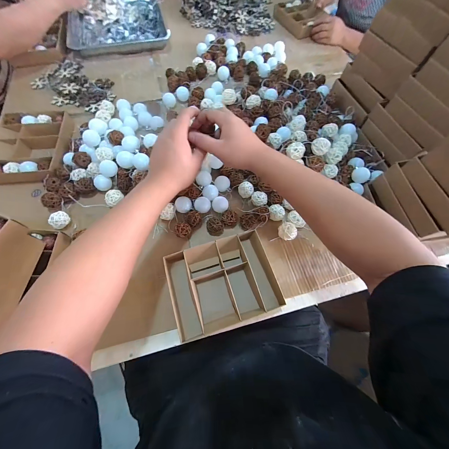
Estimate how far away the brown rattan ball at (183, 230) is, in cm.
46.2
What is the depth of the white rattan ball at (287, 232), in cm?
47.5
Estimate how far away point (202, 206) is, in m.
0.47
